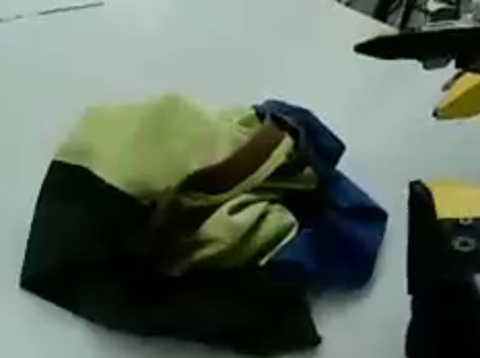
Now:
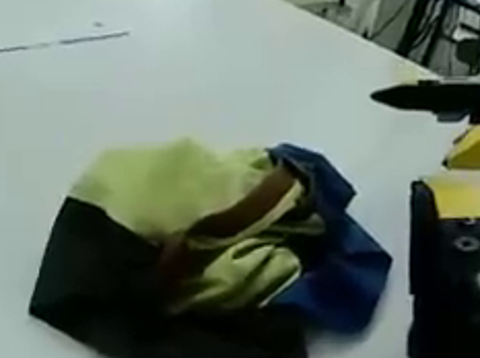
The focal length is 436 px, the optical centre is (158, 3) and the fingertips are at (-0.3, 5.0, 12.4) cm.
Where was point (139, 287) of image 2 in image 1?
[133, 249]
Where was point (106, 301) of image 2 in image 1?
[99, 266]
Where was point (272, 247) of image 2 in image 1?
[267, 204]
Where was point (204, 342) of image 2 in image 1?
[204, 307]
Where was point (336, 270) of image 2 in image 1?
[333, 226]
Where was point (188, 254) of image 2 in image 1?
[181, 211]
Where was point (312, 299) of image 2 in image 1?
[311, 256]
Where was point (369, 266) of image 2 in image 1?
[366, 220]
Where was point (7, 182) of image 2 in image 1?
out of view
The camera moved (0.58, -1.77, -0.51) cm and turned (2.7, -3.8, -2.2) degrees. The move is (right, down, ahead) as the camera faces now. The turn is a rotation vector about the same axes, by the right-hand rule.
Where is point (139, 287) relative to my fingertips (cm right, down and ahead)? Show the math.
Same point in image 1: (133, 249)
Lens distortion: too large to triangulate
Depth ≈ 21.0 cm
Right of the camera ≈ -1.1 cm
Down from the camera ≈ 16.2 cm
Offset = (right, down, depth) − fingertips = (-1.1, 16.2, 21.0) − (-0.3, 5.0, 12.4) = (-0.8, 11.2, 8.6) cm
Would closing now pinch that exact spot? no
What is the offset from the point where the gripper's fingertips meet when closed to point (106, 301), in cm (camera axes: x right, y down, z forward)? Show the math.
Same point in image 1: (99, 266)
Lens distortion: too large to triangulate
Depth ≈ 21.4 cm
Right of the camera ≈ -3.1 cm
Down from the camera ≈ 17.8 cm
Offset = (right, down, depth) − fingertips = (-3.1, 17.8, 21.4) − (-0.3, 5.0, 12.4) = (-2.8, 12.8, 9.0) cm
Would closing now pinch that exact spot? no
